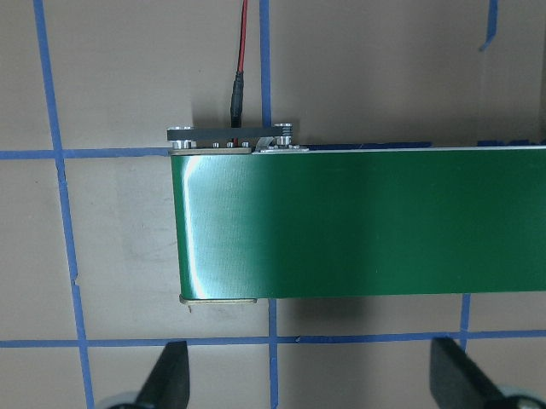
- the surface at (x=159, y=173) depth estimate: 18 inches
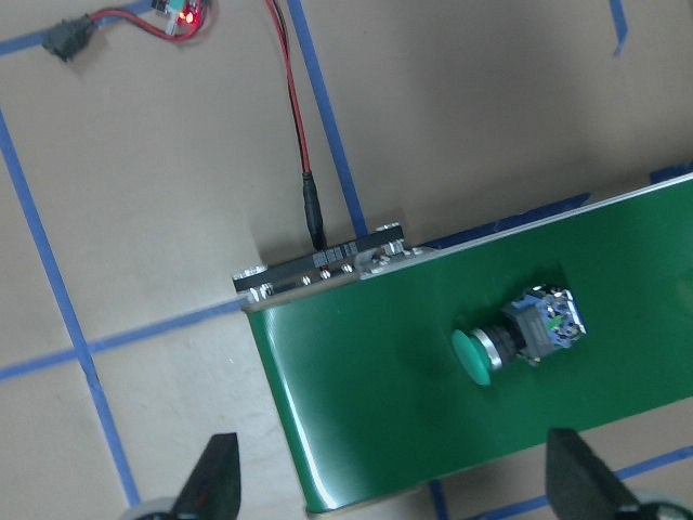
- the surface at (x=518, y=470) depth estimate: 17 inches
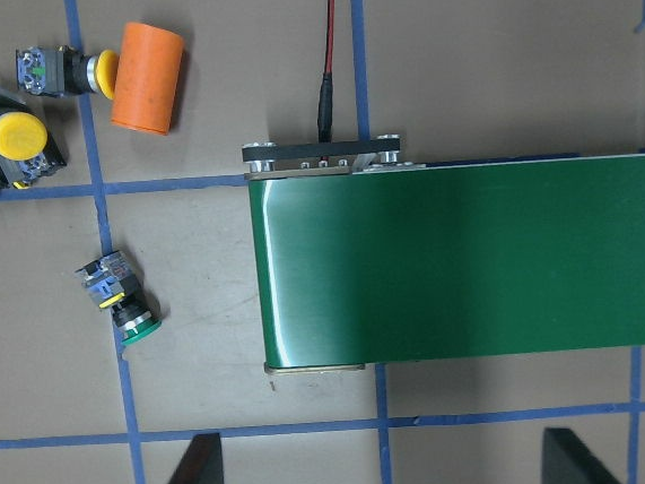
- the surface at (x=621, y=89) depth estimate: 17 inches
